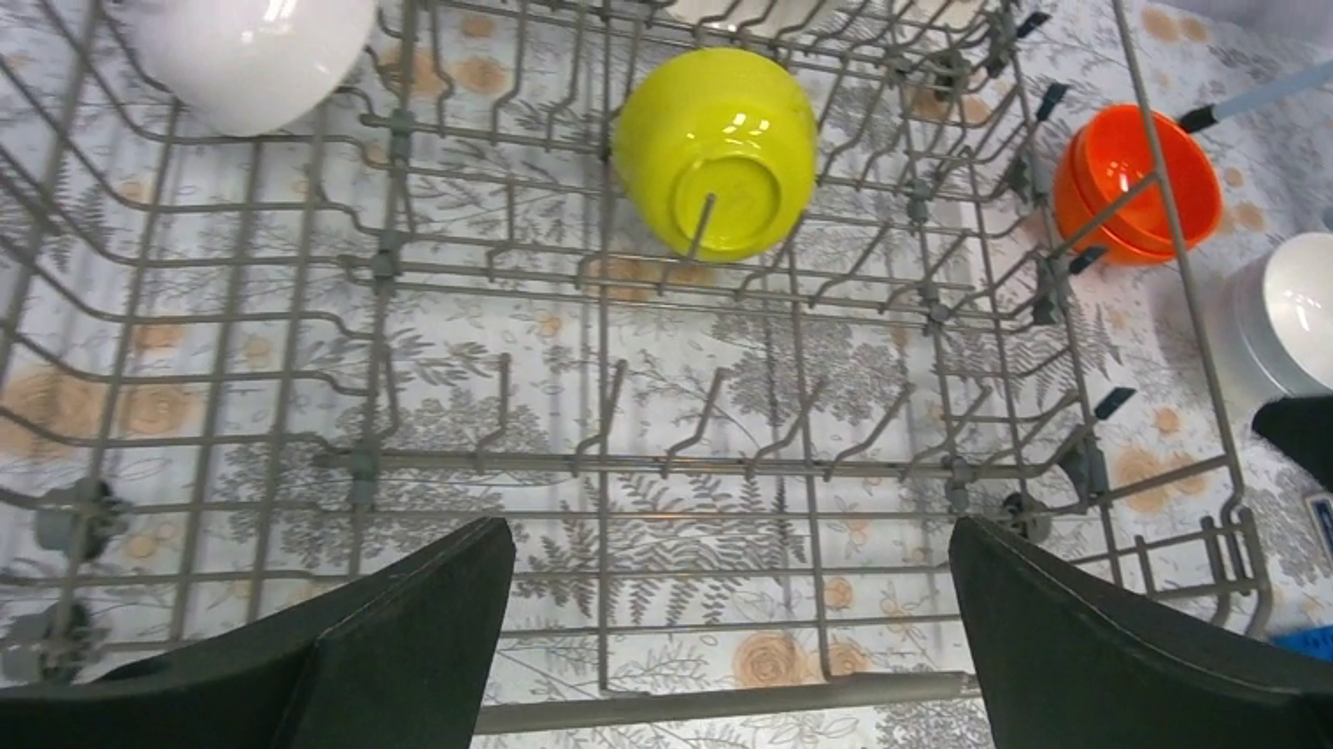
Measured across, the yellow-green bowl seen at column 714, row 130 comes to 4.1 inches.
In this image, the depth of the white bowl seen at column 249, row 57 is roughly 12.7 inches.
